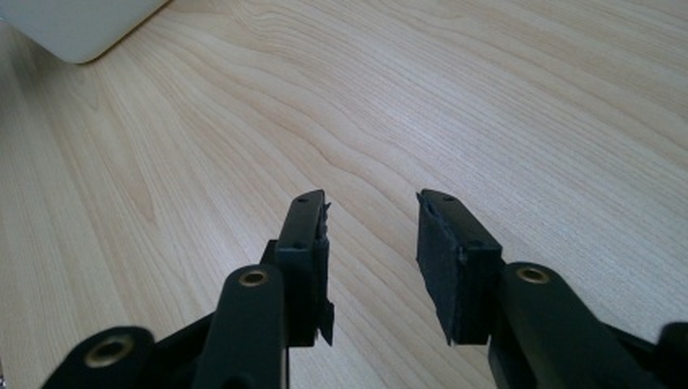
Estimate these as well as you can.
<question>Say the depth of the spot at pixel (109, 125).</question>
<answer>About 28.1 centimeters</answer>
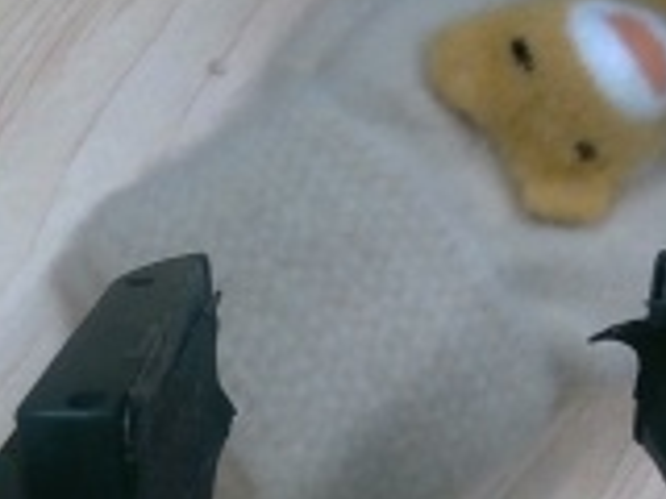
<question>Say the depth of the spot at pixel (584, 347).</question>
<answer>About 15.0 centimeters</answer>
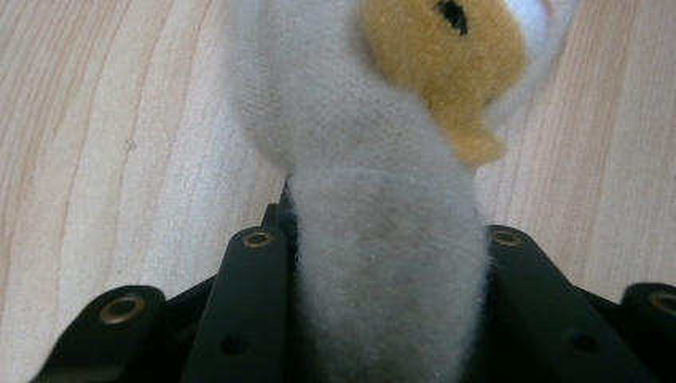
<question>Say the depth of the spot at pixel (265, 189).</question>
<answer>About 11.2 centimeters</answer>
